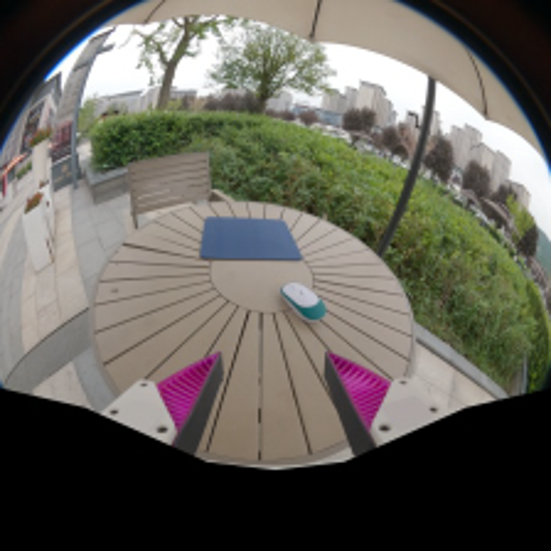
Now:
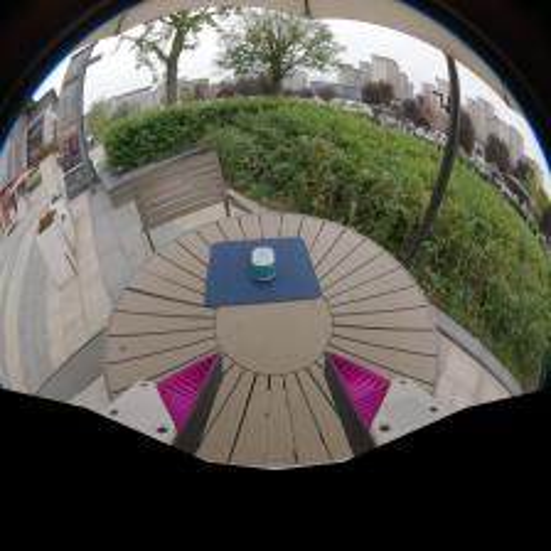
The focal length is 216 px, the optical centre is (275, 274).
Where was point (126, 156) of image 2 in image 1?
[113, 154]
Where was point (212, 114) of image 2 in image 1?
[199, 124]
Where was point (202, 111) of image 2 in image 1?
[190, 121]
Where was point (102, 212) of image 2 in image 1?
[82, 207]
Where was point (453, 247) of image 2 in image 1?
[419, 257]
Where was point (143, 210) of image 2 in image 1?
[135, 195]
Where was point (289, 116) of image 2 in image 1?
[271, 134]
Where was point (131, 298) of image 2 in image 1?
[128, 252]
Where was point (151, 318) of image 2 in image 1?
[146, 266]
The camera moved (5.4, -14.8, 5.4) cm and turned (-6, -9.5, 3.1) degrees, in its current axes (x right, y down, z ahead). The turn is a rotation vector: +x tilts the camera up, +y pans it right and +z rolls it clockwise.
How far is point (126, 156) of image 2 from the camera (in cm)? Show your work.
Match in image 1: (113, 154)
Lens distortion: too large to triangulate
Depth ≈ 213.9 cm
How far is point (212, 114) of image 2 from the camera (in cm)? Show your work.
Match in image 1: (199, 124)
Lens distortion: too large to triangulate
Depth ≈ 268.2 cm
